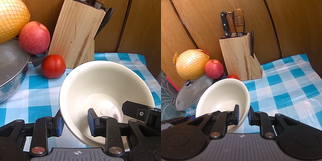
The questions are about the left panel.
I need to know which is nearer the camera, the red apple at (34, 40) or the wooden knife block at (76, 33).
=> The red apple
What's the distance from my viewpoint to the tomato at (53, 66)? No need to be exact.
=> About 34 centimetres
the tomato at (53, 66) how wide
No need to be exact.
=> About 7 centimetres
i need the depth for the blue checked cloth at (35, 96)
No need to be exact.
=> About 32 centimetres
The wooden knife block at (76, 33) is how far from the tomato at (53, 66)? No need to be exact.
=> About 11 centimetres
